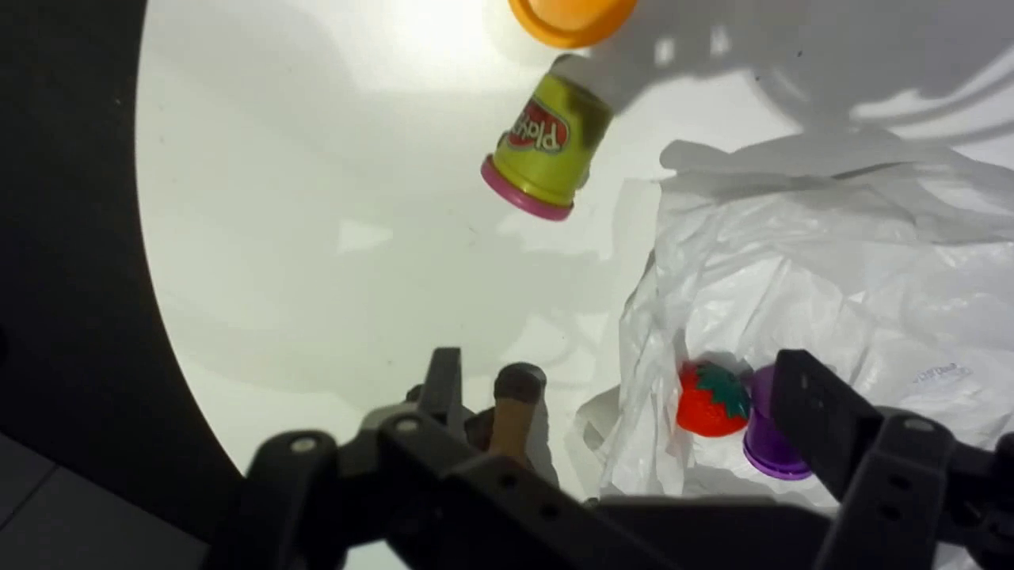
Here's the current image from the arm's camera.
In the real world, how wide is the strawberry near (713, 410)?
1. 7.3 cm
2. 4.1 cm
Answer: 2
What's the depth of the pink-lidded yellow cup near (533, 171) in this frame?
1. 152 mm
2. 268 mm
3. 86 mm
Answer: 2
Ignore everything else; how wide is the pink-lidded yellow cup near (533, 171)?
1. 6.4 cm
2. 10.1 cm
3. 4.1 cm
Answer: 3
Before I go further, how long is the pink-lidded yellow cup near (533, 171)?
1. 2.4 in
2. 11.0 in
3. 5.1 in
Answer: 1
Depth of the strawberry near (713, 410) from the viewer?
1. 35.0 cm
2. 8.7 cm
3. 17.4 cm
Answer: 1
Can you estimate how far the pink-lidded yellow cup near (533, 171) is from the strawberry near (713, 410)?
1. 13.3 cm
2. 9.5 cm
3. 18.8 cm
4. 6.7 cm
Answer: 3
